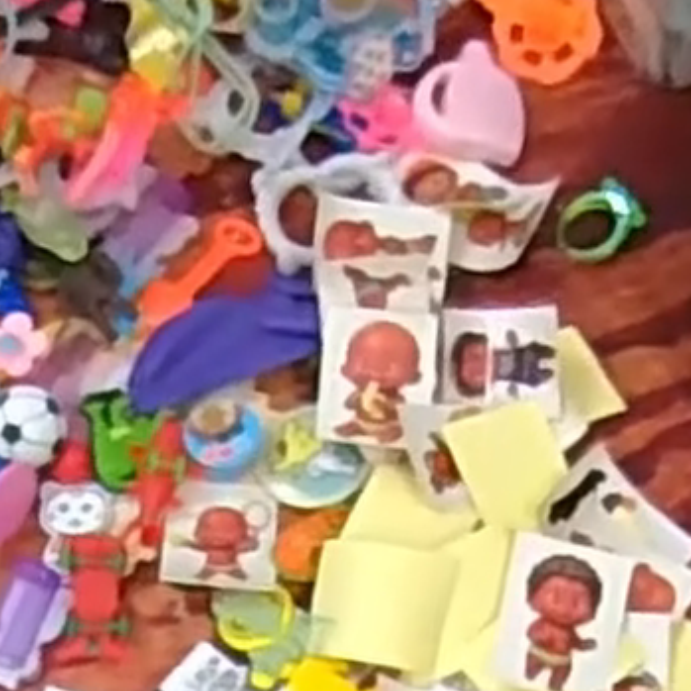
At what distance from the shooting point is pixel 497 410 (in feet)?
1.369

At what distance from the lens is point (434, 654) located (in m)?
0.384

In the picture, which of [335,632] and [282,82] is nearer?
[335,632]

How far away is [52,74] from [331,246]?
9.8cm

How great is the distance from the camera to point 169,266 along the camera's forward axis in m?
0.449

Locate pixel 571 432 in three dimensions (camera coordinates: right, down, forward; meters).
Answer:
(0.060, 0.024, 0.414)

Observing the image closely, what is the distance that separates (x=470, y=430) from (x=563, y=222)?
0.080 meters

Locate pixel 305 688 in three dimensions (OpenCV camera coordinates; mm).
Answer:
(-10, 87, 382)

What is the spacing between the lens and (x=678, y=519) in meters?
0.413

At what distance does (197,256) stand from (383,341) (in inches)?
2.72

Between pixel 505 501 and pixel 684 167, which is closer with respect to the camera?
pixel 505 501

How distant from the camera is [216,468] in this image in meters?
0.405

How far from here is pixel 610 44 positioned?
1.612 ft

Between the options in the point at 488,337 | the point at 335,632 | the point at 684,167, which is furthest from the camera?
the point at 684,167

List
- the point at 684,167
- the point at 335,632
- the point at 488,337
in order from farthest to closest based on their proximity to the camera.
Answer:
the point at 684,167
the point at 488,337
the point at 335,632

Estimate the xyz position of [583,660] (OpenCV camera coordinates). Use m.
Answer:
(0.059, 0.078, 0.378)

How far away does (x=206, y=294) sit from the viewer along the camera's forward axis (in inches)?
17.55

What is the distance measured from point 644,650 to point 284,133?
0.186 metres

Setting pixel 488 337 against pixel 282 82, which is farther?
pixel 282 82

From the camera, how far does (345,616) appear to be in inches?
15.09

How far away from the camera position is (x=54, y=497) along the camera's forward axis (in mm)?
407

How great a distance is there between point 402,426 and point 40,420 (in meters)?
0.096

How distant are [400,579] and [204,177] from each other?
0.145 metres
